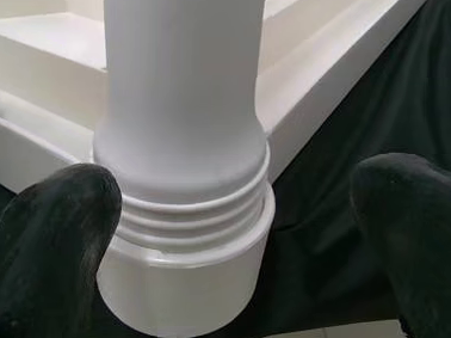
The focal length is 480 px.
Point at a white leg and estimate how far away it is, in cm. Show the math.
Location: (180, 141)
Edges: (109, 91), (252, 93)
Size in the image = sqrt((252 - 109)^2 + (93 - 91)^2) = 143 px
Real size ≈ 3.6 cm
Distance from the camera = focal length * real size / size in the image = 480 * 3.6 / 143 = 12.1 cm
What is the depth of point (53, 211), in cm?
7.3
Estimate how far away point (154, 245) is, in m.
0.13
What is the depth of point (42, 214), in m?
0.07
